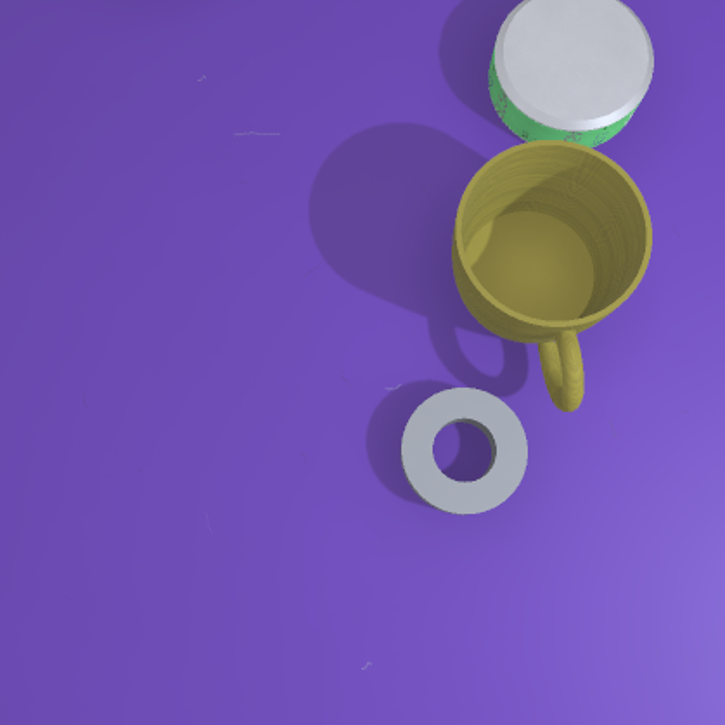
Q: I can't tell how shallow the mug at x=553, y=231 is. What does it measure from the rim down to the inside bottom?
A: 7 centimetres.
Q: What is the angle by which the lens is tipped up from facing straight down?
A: 10 deg.
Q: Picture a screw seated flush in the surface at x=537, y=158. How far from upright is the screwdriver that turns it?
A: 89 deg.
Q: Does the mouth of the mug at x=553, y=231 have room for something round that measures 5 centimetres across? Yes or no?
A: Yes.
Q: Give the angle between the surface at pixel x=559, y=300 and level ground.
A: 0 deg.
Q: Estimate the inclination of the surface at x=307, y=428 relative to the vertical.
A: 90 deg.
